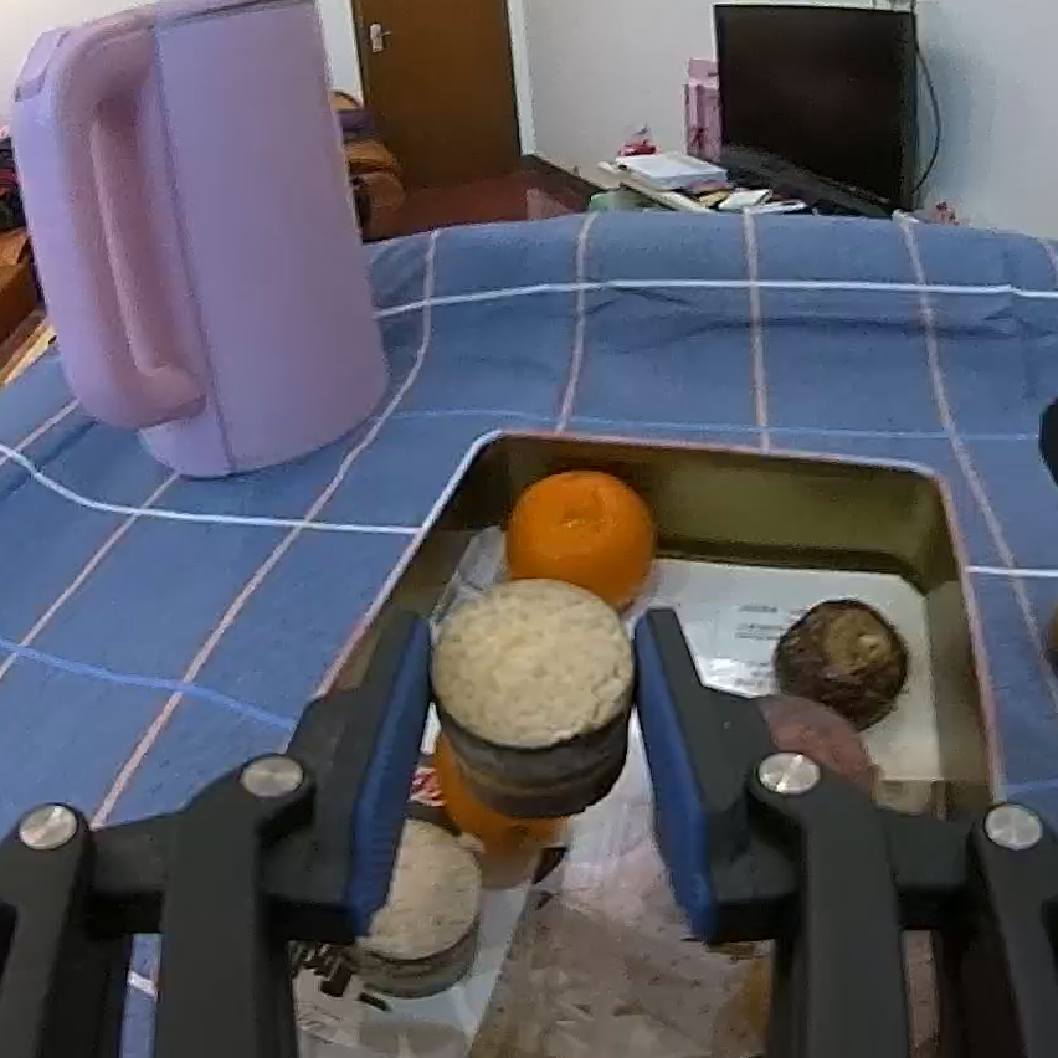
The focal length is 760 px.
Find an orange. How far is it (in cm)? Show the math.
Position in the image: (583, 529)
Edge pixels: (512, 513), (653, 552)
Size in the image = √((653 - 512)² + (552 - 513)²) = 146 px
Real size ≈ 4.4 cm
Depth = focal length · real size / size in the image = 760 · 4.4 / 146 = 22.9 cm
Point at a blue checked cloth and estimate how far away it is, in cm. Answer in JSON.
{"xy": [37, 619], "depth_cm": 24.5}
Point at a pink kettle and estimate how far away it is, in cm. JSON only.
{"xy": [175, 137], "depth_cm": 25.6}
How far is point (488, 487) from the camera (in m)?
0.25
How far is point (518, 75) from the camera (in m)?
4.05
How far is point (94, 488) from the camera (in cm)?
32.1
